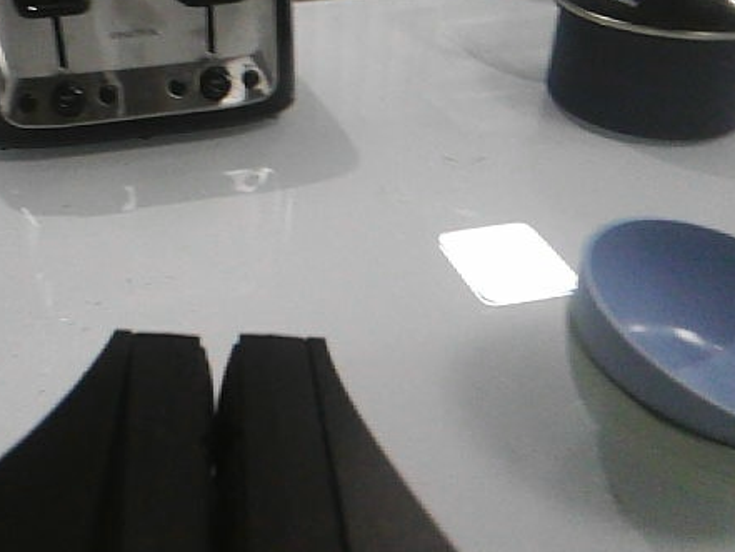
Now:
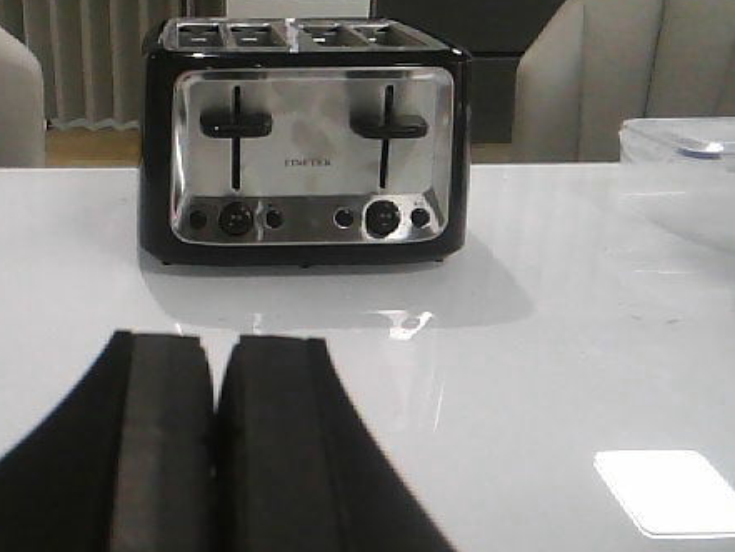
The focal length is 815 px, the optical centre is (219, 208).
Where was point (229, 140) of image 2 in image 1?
[47, 19]
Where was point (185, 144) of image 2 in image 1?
[1, 26]
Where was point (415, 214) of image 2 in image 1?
[246, 76]
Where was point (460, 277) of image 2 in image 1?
[294, 132]
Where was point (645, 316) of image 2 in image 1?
[456, 153]
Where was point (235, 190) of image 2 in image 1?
[63, 69]
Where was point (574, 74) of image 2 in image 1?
out of view
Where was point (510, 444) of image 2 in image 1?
[337, 301]
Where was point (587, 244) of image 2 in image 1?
[408, 82]
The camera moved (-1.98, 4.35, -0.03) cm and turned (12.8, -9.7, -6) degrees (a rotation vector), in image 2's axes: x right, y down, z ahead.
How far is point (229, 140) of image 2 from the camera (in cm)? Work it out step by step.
Match in image 1: (47, 19)
Lens distortion: small
Corrected for the turn = (47, 19) rotated by (-12.8, 9.7, 6) degrees = (201, 197)
Shift in y = 197 - 140 = 57 px
Pixels from centre = 197 - 208 = -11 px
Depth = (focal length * move down - pixels from centre * move ahead) / shift = (815 * 4.35 - (-11) * (-0.03)) / 57 = (3545.25 - 0.33) / 57 = 3544.92 / 57 = 62.2 cm
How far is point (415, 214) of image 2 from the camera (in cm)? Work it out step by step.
Match in image 1: (246, 76)
Lens distortion: small
Corrected for the turn = (246, 76) rotated by (-12.8, 9.7, 6) degrees = (390, 269)
Shift in y = 269 - 214 = 55 px
Pixels from centre = 269 - 208 = 61 px
Depth = (focal length * move down - pixels from centre * move ahead) / shift = (815 * 4.35 - 61 * (-0.03)) / 55 = (3545.25 - (-1.83)) / 55 = 3547.08 / 55 = 64.5 cm
